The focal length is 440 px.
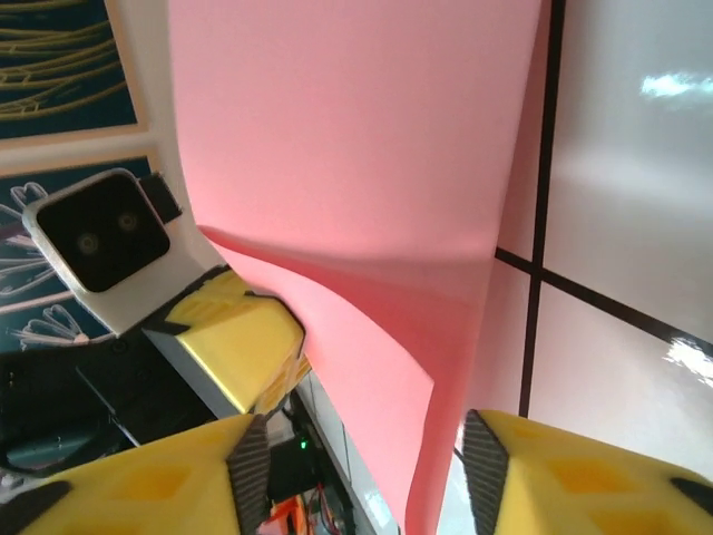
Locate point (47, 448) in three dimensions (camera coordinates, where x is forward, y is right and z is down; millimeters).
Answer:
(219, -156, 89)

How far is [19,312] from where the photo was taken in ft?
2.001

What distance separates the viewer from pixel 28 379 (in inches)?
8.68

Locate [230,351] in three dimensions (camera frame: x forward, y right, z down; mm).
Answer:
(143, -41, 26)

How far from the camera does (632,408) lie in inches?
3.96

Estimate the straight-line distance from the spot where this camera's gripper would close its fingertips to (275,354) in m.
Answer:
0.057

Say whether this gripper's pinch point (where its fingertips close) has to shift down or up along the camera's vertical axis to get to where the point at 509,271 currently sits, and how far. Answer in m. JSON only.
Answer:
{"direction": "up", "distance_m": 0.035}

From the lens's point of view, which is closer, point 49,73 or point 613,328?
point 613,328

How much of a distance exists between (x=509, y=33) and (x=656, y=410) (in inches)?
3.51

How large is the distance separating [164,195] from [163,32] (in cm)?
49.1

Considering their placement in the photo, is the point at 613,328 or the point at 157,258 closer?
the point at 613,328

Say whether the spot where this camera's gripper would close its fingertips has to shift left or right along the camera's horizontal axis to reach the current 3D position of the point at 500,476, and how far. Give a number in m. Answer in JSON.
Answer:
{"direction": "right", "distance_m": 0.022}

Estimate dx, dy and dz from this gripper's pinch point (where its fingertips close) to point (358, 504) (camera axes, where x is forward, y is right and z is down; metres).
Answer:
(0.320, 0.000, 0.185)

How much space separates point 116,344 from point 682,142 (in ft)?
0.649

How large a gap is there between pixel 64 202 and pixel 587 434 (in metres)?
0.202

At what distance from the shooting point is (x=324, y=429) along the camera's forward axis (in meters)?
0.476

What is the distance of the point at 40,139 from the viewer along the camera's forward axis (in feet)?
1.838

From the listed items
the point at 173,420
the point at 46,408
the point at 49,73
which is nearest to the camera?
the point at 173,420

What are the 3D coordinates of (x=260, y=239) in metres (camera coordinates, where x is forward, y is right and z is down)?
(0.132, -0.029, -0.010)

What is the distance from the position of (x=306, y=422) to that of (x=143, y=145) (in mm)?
437

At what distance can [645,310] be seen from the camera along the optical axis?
0.091m

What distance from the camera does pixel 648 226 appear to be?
3.40 inches

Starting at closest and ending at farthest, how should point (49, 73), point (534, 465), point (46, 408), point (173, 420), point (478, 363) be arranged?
point (534, 465)
point (478, 363)
point (173, 420)
point (46, 408)
point (49, 73)

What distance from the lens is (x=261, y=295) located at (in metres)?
0.147

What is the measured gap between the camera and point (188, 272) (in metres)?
0.208
